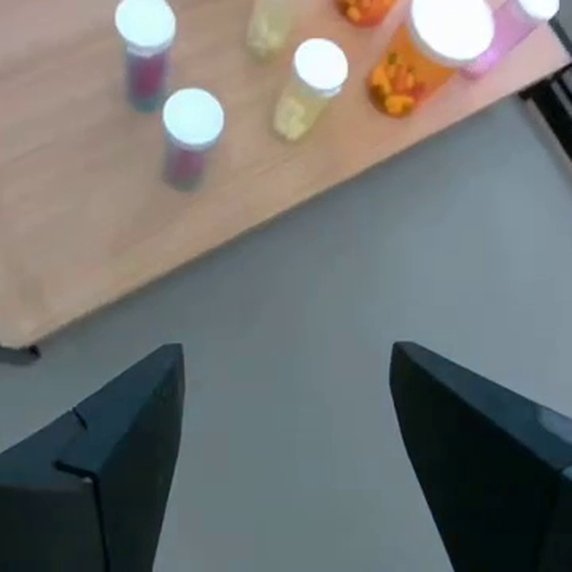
**Question:** Determine whether the white cap at pixel column 193, row 110 is wider than 1.1 cm. (yes/no)
**Answer:** Yes

